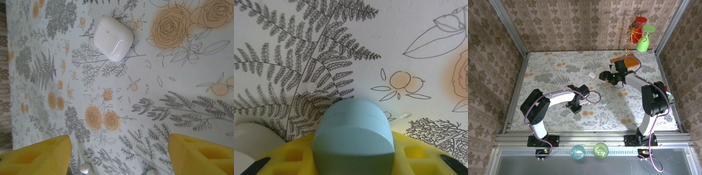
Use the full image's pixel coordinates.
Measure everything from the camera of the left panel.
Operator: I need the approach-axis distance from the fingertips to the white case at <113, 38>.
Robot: about 4.4 in
